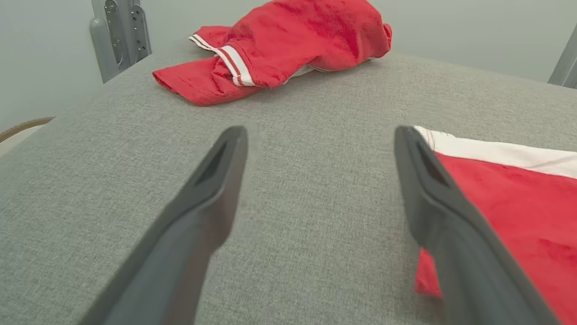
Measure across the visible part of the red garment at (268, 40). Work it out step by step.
Actual size: about 23.9 cm
Endpoints: (153, 72), (376, 10)
Apparent size = sqrt((376 - 153)^2 + (72 - 10)^2) = 231 px
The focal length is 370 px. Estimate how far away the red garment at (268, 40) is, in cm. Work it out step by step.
Depth = focal length * actual size / apparent size = 370 * 23.9 / 231 = 38.3 cm
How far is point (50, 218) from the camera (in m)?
0.237
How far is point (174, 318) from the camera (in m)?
0.063
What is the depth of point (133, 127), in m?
0.315
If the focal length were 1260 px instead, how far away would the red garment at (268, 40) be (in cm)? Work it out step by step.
Depth = focal length * actual size / apparent size = 1260 * 23.9 / 231 = 130.4 cm
